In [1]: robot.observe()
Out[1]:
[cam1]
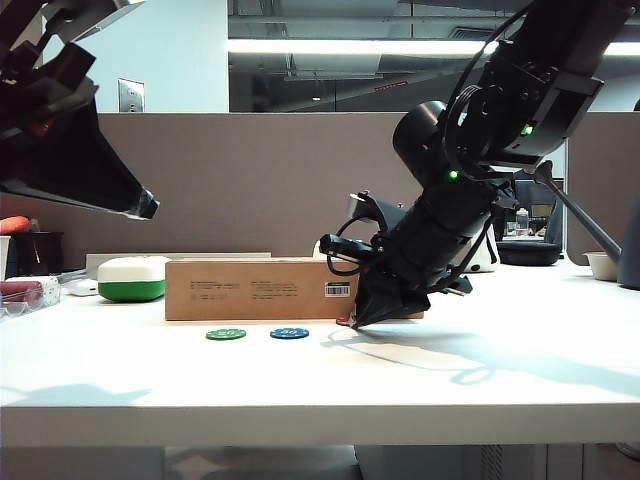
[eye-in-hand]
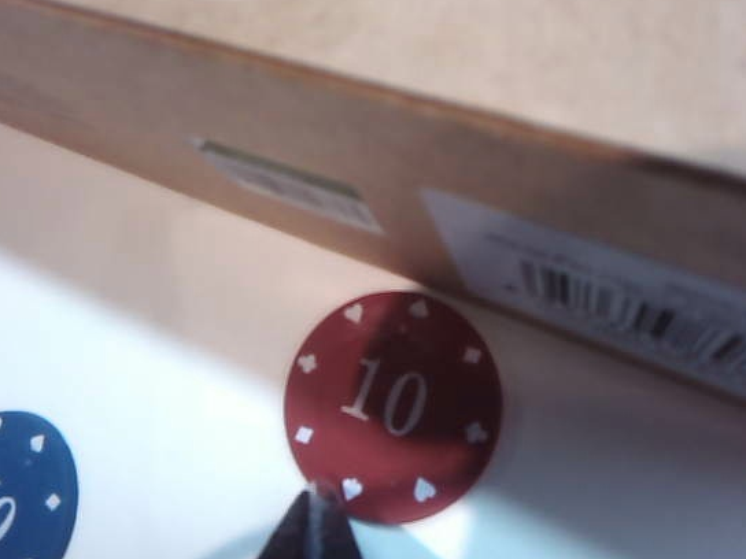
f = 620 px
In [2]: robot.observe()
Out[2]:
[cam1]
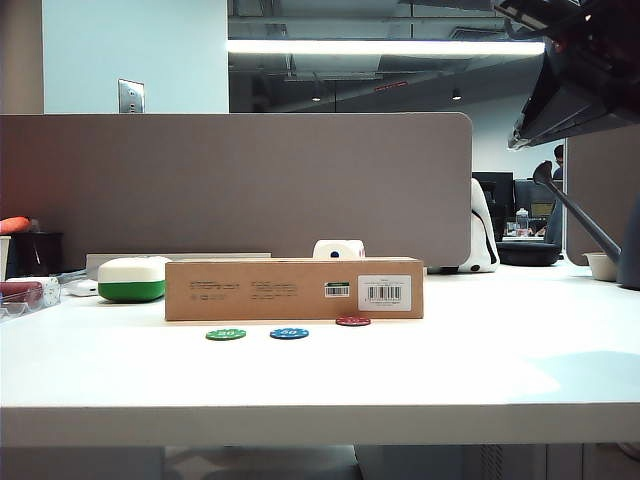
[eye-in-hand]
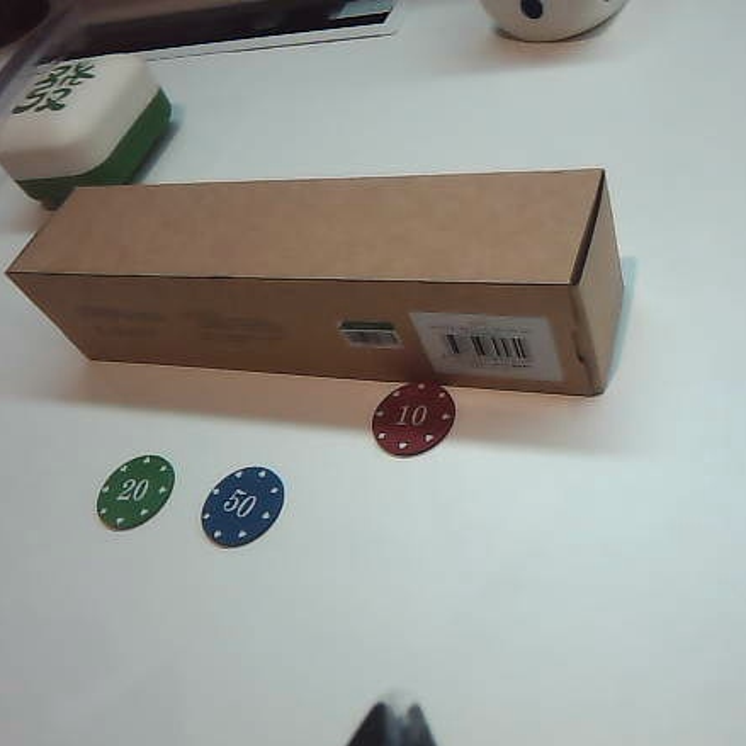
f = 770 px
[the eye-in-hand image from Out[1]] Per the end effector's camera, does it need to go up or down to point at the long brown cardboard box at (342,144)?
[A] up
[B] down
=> [A]
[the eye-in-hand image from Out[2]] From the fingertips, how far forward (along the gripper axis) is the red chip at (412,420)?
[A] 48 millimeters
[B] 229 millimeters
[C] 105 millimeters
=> [B]
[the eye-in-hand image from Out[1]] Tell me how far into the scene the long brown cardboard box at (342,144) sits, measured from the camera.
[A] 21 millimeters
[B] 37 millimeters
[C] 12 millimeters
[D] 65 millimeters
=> [D]
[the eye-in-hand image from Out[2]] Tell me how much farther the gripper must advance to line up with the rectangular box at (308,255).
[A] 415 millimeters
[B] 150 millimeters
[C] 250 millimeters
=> [C]
